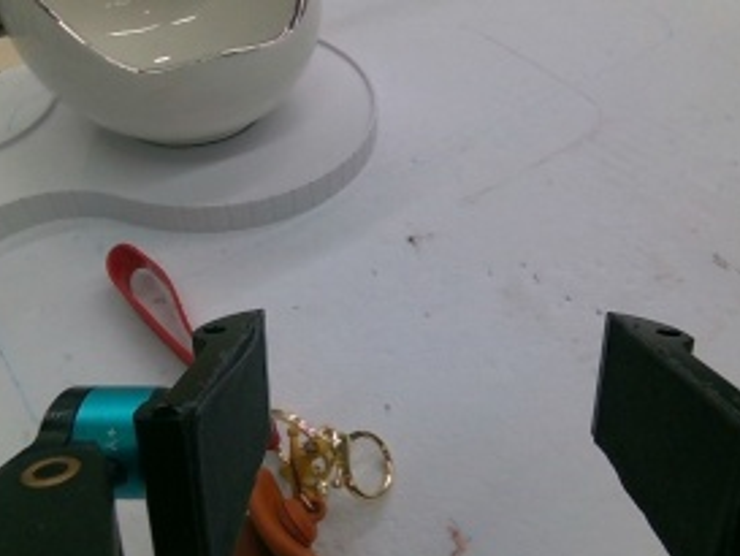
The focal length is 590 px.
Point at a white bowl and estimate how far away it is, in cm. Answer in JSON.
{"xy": [172, 69], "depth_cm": 22.5}
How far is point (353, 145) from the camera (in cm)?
29.5
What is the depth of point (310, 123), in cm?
30.4
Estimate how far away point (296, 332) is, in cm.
23.6
